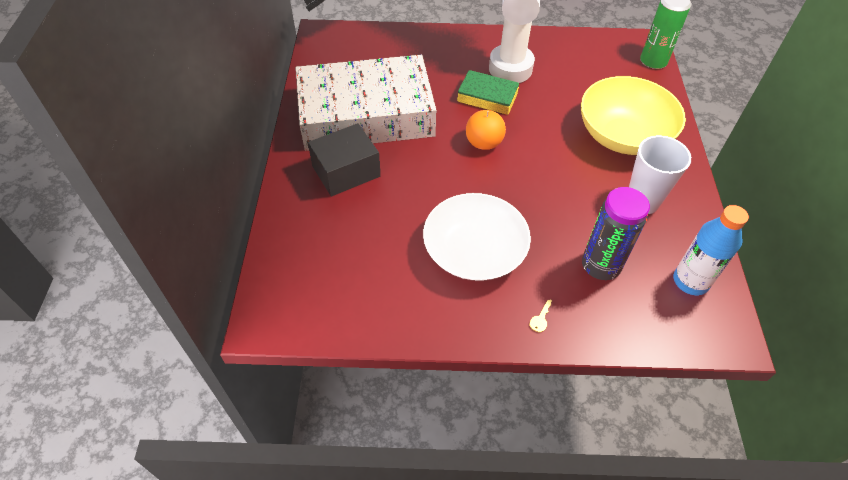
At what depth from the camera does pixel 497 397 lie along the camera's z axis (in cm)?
147.6

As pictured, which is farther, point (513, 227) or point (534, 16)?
point (534, 16)

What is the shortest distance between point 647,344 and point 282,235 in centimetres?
55.6

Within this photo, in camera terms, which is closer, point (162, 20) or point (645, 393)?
point (162, 20)

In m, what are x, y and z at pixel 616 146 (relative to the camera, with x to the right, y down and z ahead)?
(0.314, -0.152, 1.021)

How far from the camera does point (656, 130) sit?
109.3 centimetres

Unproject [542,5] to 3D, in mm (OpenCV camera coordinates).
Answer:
(452, -895, 2390)

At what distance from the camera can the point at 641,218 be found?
80.5 cm

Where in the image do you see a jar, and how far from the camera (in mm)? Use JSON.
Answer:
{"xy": [615, 233], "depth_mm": 828}

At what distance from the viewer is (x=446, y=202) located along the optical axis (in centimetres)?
96.1

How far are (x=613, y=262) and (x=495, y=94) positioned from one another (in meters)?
0.40

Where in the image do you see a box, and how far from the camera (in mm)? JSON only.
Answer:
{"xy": [344, 159], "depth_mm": 979}

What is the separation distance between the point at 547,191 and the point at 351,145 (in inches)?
12.83

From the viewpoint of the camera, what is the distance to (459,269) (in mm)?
922

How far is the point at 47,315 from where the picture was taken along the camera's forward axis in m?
1.59

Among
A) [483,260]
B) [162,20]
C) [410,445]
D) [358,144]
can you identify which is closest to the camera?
[162,20]

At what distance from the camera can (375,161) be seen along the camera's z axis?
100.1cm

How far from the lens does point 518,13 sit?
1.06 metres

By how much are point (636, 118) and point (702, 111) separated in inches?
43.35
